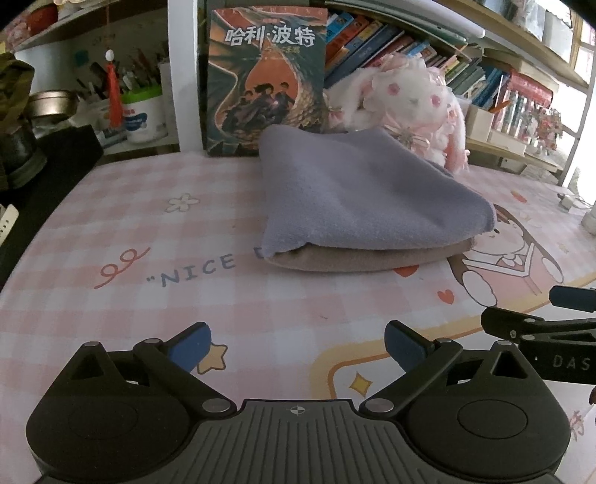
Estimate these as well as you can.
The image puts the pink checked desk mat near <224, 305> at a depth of 19.2 cm.
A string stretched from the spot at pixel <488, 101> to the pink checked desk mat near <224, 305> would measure 64.1 cm.
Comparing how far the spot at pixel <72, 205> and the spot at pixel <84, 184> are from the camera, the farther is the spot at pixel <84, 184>.
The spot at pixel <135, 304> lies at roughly 18.5 cm from the camera.
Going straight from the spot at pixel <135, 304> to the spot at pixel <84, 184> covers 28.5 cm.
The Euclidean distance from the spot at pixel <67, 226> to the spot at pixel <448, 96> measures 53.3 cm.
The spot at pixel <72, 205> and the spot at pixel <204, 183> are 19.6 cm apart.
